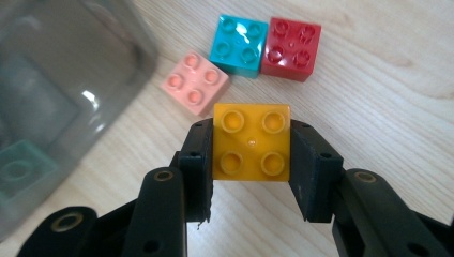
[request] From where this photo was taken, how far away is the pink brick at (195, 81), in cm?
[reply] That's 14.5 cm.
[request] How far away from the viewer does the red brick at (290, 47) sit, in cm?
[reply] Estimated at 14.3 cm.
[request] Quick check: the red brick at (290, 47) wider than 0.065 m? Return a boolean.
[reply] False
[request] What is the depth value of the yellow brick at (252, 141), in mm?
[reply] Depth: 106 mm.
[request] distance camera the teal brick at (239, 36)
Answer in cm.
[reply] Maybe 14.6 cm.
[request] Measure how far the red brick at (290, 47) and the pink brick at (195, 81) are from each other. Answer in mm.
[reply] Looks like 63 mm.
